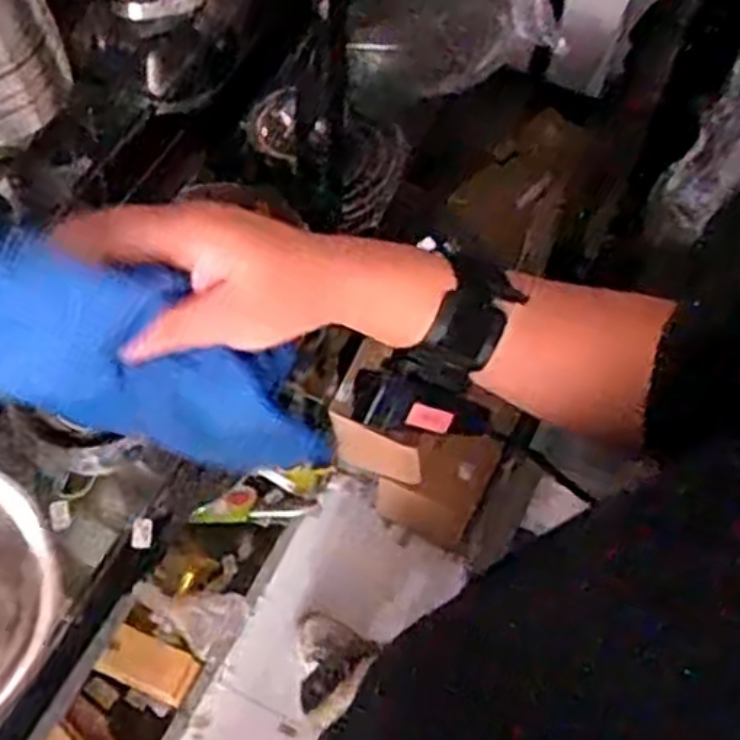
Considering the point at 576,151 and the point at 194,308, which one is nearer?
the point at 194,308

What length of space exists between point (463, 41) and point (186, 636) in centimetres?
93.3

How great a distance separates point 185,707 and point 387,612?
38.2cm

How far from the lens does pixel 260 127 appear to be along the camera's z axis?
110.2 centimetres

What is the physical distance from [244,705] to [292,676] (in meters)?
0.093

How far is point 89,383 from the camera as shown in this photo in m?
0.424

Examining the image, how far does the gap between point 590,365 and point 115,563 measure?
1.032m

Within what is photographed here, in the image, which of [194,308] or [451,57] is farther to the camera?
[451,57]

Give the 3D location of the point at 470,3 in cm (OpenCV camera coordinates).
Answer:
(13.7, -50.1, 129.5)

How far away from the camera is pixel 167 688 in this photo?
136.4cm

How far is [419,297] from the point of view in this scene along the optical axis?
18.07 inches

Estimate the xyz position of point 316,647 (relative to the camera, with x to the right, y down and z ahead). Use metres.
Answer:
(-0.081, 0.418, 1.393)

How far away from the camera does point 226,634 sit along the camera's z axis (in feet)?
4.501

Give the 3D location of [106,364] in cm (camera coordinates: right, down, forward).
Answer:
(-12.1, -0.3, 42.6)

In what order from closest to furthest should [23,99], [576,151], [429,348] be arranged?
1. [429,348]
2. [23,99]
3. [576,151]

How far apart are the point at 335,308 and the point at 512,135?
47.27 inches

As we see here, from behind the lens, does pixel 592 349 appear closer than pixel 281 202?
Yes

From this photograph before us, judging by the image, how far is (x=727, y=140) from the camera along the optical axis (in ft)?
2.188

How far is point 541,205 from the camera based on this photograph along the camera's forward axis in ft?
5.221

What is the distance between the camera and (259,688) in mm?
1470

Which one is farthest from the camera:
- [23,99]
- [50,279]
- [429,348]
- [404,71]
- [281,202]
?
[404,71]

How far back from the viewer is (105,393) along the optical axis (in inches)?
17.02

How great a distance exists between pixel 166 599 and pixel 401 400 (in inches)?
38.65
